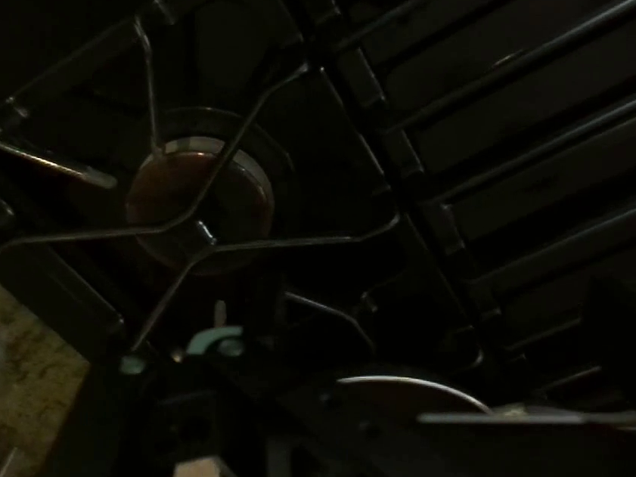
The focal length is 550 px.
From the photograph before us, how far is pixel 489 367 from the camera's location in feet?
1.258

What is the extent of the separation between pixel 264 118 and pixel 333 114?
4.7cm

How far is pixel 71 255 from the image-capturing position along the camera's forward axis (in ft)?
1.258

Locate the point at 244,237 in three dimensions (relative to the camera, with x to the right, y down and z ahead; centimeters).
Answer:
(-4.5, 0.0, 34.3)

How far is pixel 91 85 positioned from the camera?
0.329 m

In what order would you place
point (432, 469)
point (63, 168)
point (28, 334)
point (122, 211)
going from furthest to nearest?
point (28, 334), point (122, 211), point (63, 168), point (432, 469)

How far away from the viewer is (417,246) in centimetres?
35.8

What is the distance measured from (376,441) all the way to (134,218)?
0.293 m

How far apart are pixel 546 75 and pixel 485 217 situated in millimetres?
95

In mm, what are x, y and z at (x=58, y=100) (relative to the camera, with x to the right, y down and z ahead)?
(-155, -82, 334)

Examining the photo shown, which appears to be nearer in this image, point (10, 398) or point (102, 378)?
point (102, 378)

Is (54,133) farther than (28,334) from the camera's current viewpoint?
No

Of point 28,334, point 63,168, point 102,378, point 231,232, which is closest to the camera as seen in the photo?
point 102,378

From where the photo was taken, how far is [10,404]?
1.597 ft

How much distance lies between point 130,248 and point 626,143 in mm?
343

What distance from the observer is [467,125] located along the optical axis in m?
0.339

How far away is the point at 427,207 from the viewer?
341 millimetres

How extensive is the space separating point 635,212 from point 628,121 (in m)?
0.060

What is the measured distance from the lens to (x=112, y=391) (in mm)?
100

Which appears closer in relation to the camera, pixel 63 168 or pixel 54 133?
pixel 63 168

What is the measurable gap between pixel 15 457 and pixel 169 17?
452mm

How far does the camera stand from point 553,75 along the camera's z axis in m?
0.324

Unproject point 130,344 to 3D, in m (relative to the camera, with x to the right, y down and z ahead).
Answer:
(-0.127, 0.072, 0.377)
